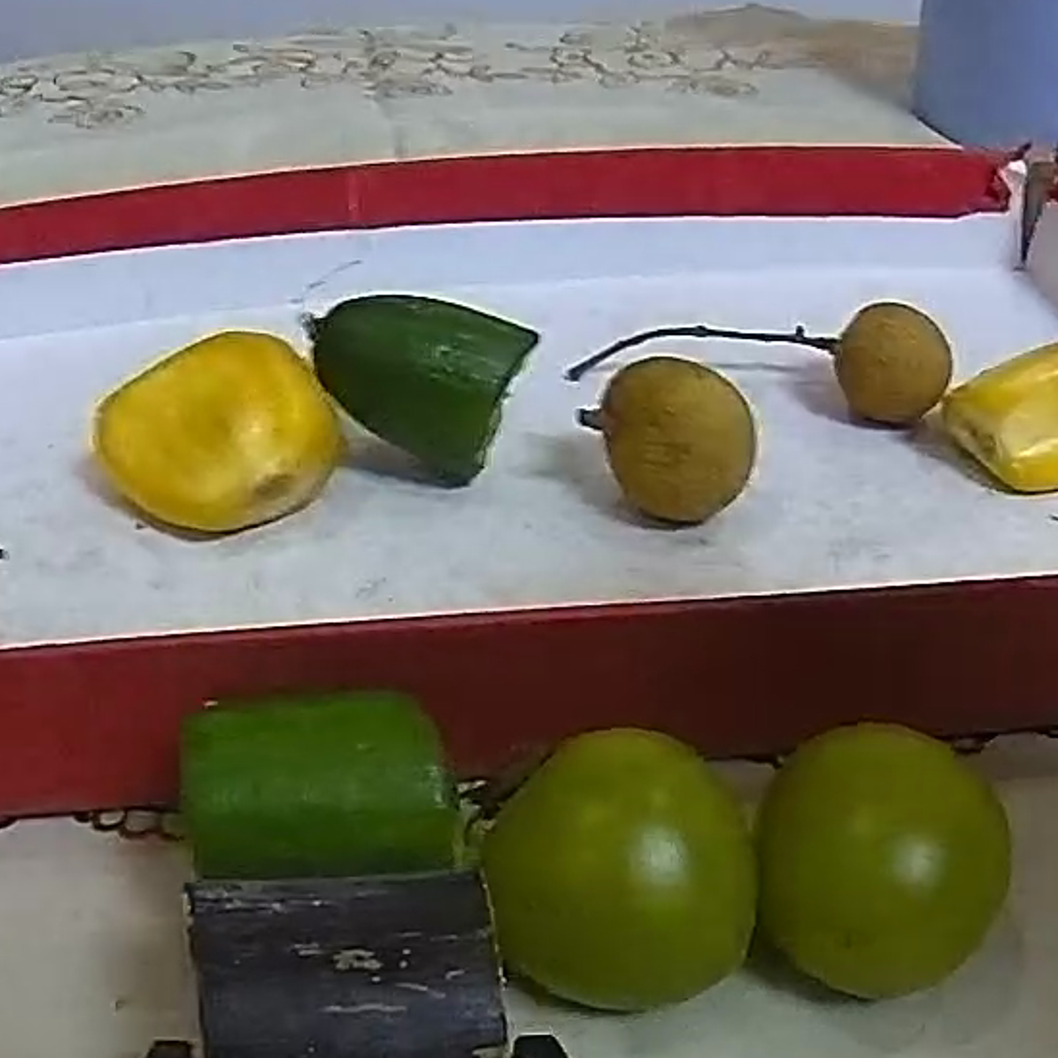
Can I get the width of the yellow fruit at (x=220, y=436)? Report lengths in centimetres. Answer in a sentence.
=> The real width of the yellow fruit at (x=220, y=436) is roughly 4.2 centimetres.
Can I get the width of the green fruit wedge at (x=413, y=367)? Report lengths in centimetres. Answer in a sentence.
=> The real width of the green fruit wedge at (x=413, y=367) is roughly 4.0 centimetres.
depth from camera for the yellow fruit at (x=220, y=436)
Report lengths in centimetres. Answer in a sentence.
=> The yellow fruit at (x=220, y=436) lies at roughly 26.2 centimetres from the camera.
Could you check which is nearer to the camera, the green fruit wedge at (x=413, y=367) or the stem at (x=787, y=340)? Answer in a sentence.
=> Between the green fruit wedge at (x=413, y=367) and the stem at (x=787, y=340), the lens is nearest to the green fruit wedge.
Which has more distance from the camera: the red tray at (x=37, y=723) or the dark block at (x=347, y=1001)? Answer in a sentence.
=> Of the pair the dark block at (x=347, y=1001) and the red tray at (x=37, y=723), the one farther out is the red tray.
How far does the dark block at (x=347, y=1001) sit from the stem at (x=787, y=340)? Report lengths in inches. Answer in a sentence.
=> As the crow flies, the stem at (x=787, y=340) to the dark block at (x=347, y=1001) is 9.5 inches.
